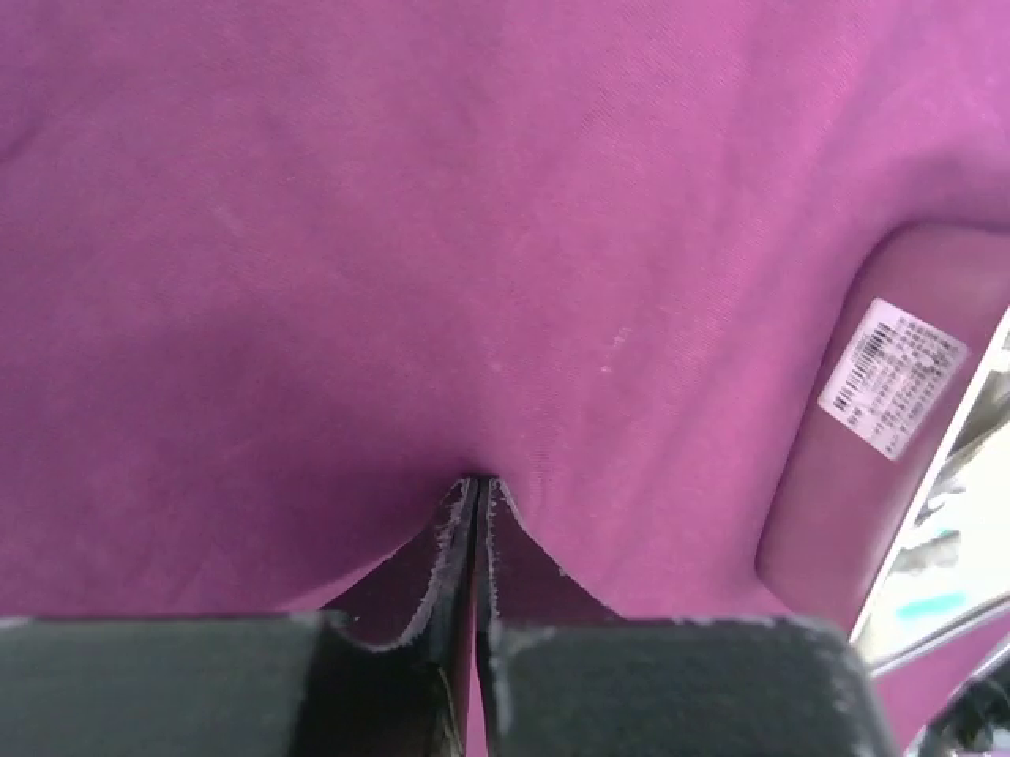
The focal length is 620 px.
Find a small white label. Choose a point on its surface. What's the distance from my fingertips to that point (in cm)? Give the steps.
Where the fingertips would meet: pixel (481, 485), depth ≈ 14.8 cm
Small white label: pixel (900, 361), depth ≈ 16.7 cm
Ahead = object depth − fingertip depth = 16.7 − 14.8 = 1.9 cm
Right of the fingertips ≈ 11.4 cm
Down from the fingertips ≈ -3.0 cm
Straight-line distance = √(ahead² + right² + down²) = √(1.9² + 11.4² + (-3.0)²) = 11.9 cm
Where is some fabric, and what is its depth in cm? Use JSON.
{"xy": [344, 256], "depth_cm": 10.9}
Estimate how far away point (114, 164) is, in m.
0.089
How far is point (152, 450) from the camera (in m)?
0.109
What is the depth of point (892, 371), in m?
0.169
